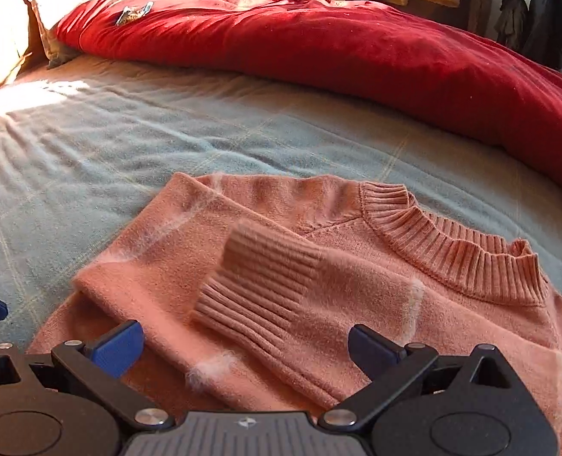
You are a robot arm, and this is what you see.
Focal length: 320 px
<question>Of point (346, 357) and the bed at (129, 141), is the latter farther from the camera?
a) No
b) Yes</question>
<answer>b</answer>
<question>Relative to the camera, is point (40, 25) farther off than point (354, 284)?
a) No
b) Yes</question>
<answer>b</answer>
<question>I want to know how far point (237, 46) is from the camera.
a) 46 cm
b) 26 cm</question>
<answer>a</answer>
